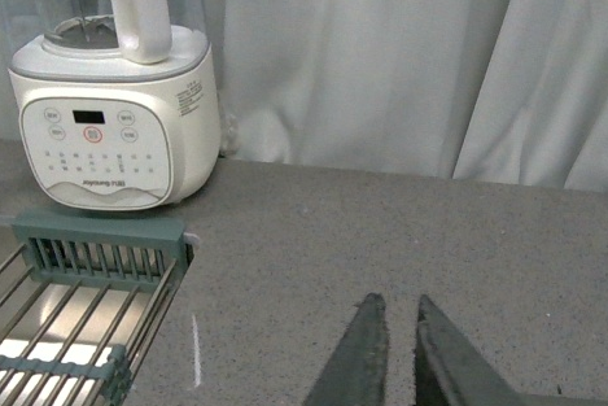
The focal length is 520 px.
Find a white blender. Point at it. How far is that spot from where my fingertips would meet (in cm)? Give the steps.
Where the fingertips would meet: pixel (396, 308), depth ≈ 10.2 cm
White blender: pixel (116, 78), depth ≈ 51.7 cm
Forward = object depth - fingertip depth = 51.7 - 10.2 = 41.5 cm
Right of the fingertips ≈ -24.0 cm
Down from the fingertips ≈ -15.5 cm
Straight-line distance = √(forward² + right² + down²) = √(41.5² + (-24.0)² + (-15.5)²) = 50.4 cm
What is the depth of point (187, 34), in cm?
60.7
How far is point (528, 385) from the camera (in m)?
0.443
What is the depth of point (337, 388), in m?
0.071
